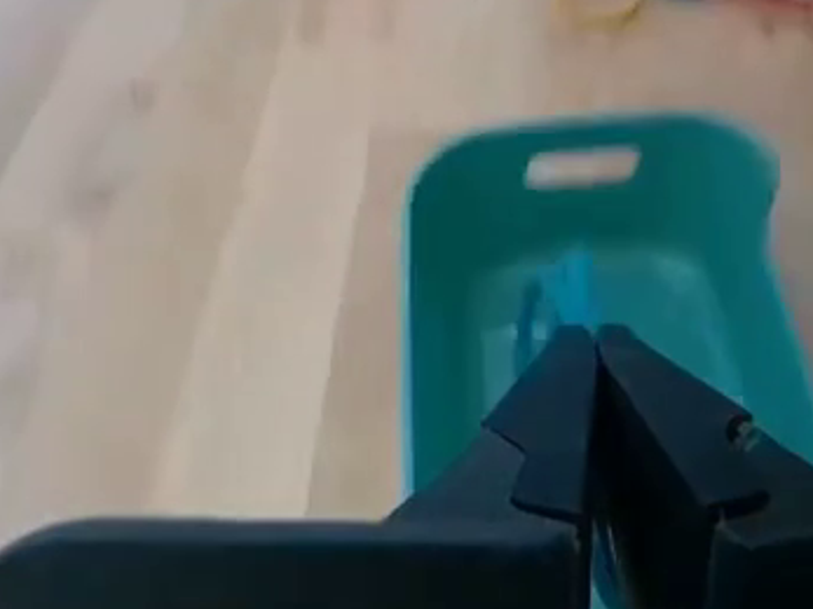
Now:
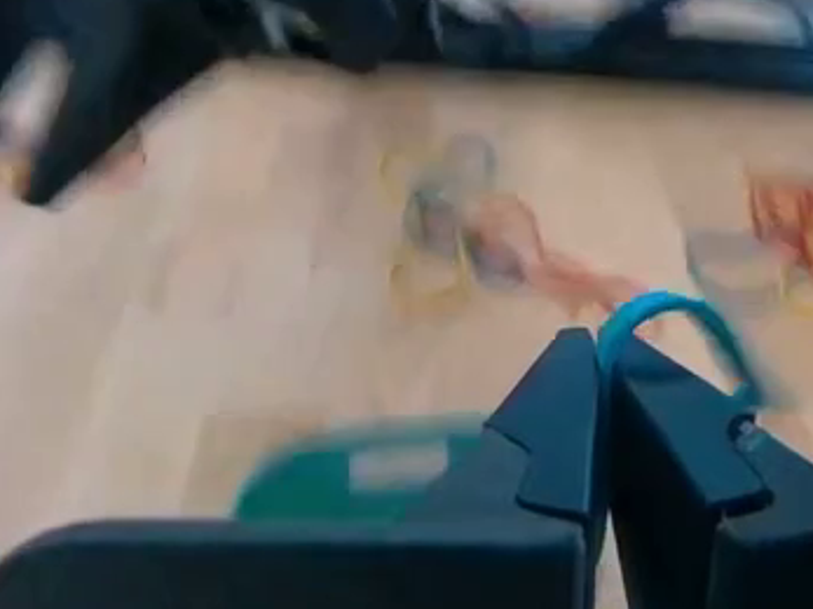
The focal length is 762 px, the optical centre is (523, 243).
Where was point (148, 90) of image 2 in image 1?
moved
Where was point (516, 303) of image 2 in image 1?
[702, 20]
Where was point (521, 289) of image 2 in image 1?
[707, 4]
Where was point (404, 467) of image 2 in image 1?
[585, 170]
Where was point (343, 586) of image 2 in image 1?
on the gripper
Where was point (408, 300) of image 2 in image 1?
[579, 18]
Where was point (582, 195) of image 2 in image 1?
out of view
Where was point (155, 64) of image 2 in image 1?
moved
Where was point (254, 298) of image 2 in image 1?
[413, 19]
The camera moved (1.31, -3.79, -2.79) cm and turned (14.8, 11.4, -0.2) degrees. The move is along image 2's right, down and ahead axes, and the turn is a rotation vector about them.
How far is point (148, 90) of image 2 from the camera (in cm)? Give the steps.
Same point in image 1: it moved, so can't triangulate
Depth ≈ 23.2 cm
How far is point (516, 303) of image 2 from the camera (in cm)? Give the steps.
Same point in image 1: (702, 20)
Lens distortion: small
With the camera's turn undone = (702, 20) rotated by (-14.8, -11.4, 0.2) degrees = (543, 227)
Shift in y = 227 - 303 = -76 px
Pixels from centre = 227 - 243 = -16 px
Depth = (focal length × move down - pixels from centre × move ahead) / shift = (762 × (-3.79) - (-16) × (-2.79)) / (-76) = (-2887.98 - 44.64) / (-76) = -2932.62 / (-76) = 38.6 cm
